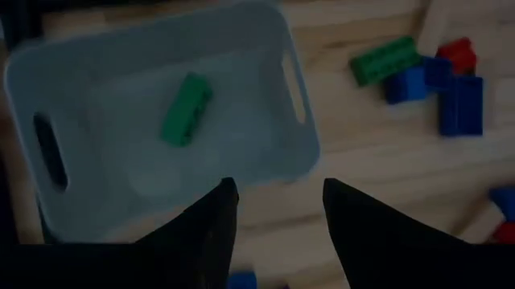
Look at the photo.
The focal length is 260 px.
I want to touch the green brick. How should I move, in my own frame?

That's 75 millimetres to the left, 9 millimetres up and 128 millimetres forward.

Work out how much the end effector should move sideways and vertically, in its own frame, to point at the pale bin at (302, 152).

The alignment correction needed for the pale bin at (302, 152) in gripper coordinates is 26 millimetres to the right and 25 millimetres down.

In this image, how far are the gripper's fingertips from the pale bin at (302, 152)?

I'd put it at 116 millimetres.

